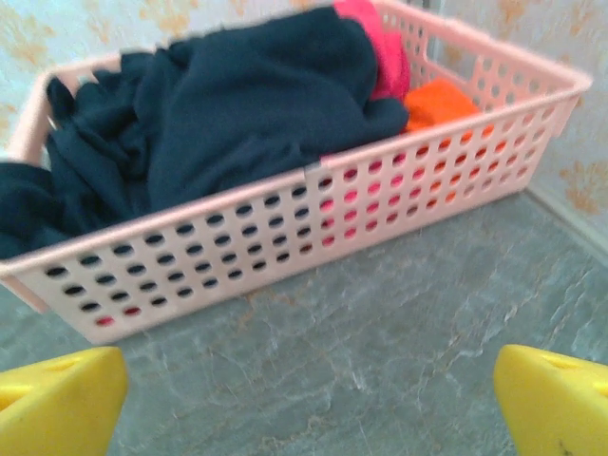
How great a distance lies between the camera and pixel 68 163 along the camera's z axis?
0.717 feet

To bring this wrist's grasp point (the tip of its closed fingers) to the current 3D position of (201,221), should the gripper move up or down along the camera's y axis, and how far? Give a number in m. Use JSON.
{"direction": "up", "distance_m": 0.037}

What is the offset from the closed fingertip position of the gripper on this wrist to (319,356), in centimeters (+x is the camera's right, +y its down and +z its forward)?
(0.6, 3.5, 10.5)

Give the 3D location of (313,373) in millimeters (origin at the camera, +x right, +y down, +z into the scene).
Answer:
(3, 77, 193)

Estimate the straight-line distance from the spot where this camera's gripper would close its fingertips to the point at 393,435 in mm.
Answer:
104

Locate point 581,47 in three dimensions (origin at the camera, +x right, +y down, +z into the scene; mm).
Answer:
(201, -130, 270)

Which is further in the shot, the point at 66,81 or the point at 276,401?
the point at 66,81

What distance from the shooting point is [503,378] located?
0.296 ft

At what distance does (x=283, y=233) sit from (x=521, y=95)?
0.645ft

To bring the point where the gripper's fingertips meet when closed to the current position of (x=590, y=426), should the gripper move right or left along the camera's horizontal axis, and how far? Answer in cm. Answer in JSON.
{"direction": "right", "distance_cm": 4.8}

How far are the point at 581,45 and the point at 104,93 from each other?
1.204ft

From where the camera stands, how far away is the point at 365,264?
0.24 meters

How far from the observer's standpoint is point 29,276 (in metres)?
0.16

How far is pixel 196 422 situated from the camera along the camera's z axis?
18.1cm

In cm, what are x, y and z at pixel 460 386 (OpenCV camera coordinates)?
(7.5, 7.9, 18.1)

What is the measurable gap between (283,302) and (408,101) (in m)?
0.19

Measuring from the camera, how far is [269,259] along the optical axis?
0.717 feet

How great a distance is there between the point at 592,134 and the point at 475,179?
13.1cm

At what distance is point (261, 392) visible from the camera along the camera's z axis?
18.8 centimetres

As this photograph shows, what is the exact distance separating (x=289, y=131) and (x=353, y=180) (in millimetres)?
44

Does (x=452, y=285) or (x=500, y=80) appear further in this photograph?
(x=500, y=80)

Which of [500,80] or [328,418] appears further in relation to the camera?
[500,80]

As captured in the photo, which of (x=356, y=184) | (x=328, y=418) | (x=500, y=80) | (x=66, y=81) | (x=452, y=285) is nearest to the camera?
(x=328, y=418)

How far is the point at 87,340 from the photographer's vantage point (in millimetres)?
220

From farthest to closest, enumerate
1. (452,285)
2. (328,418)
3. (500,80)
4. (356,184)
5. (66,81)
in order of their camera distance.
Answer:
(66,81) → (500,80) → (452,285) → (356,184) → (328,418)

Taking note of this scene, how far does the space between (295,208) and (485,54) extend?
0.660 ft

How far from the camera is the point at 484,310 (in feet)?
0.68
